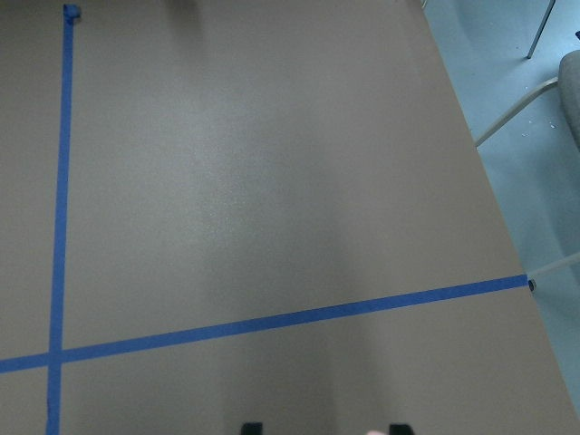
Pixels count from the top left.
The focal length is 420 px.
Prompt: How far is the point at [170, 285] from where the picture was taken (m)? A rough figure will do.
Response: 0.36 meters.

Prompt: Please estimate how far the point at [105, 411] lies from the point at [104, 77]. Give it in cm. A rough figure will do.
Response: 32 centimeters.

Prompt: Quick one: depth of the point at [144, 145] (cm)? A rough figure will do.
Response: 40 centimeters.

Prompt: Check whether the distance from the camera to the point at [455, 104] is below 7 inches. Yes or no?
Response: No.

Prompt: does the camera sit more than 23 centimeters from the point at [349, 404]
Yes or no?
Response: Yes.

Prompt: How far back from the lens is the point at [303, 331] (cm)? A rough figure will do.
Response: 35 centimeters.

